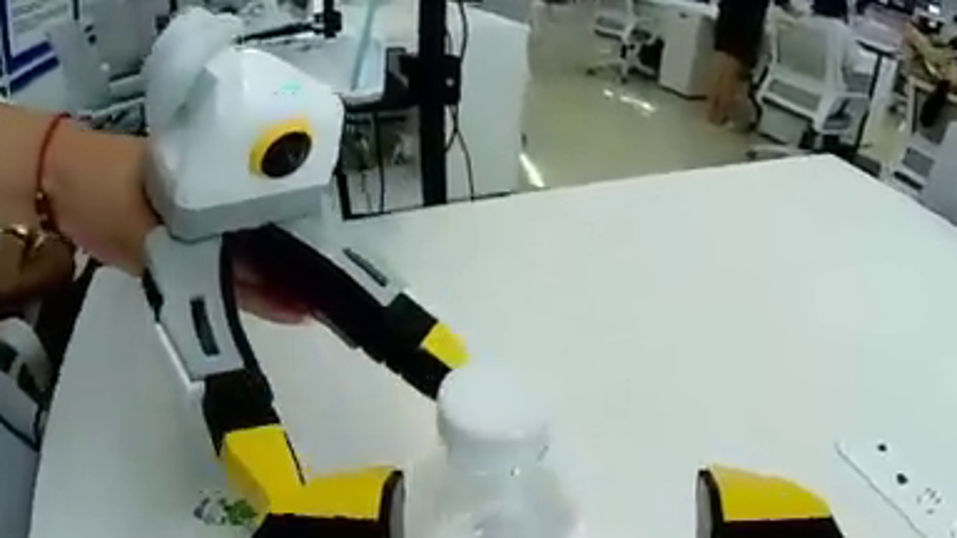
Prompt: Range to the bottle?
Response: Around 14.2 cm

Prompt: Can you tell me which is farther away, the power strip or the cap seen at column 492, row 414?
Response: The power strip

Prompt: How wide do my fingers need to spread to hold the cap seen at column 492, row 414?
Response: Around 2.9 cm

Prompt: how far is it the cap seen at column 492, row 414 to the power strip seen at column 945, row 526
Response: Around 36.2 cm

